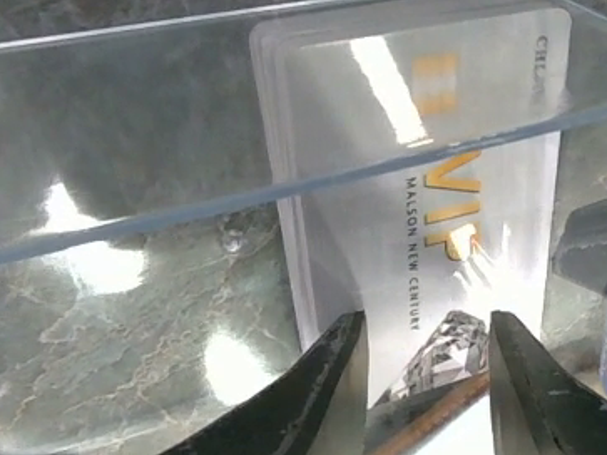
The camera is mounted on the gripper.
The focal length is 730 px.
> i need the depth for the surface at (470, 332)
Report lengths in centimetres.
17.2 centimetres
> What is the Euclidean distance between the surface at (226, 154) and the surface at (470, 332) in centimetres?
7.3 centimetres
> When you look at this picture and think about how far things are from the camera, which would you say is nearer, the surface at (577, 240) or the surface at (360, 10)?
The surface at (360, 10)
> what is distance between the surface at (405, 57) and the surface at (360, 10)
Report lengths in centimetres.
1.2 centimetres
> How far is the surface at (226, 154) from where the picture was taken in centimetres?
14.5 centimetres
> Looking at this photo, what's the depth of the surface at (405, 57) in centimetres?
13.7 centimetres
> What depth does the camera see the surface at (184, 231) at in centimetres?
15.2 centimetres
